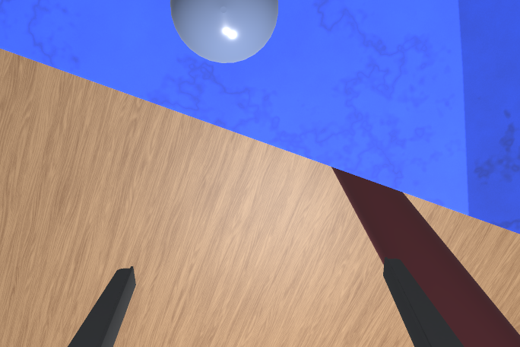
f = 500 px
Need the left-right offset of the point at (92, 5) wrt the fingertips.
4.3 inches left
From the wrist camera, does the ball show up left or right of the gripper?
left
How far are you from the point at (352, 170)? Measure from the fingertips.
approximately 11.0 inches
Robot, how far forward along the gripper's axis is the ball from your fingertips?
approximately 7.6 inches
Exercise: find the lateral displacement from the fingertips to the point at (264, 36).
0.3 inches right
distance from camera to the point at (92, 5)?
approximately 13.2 inches
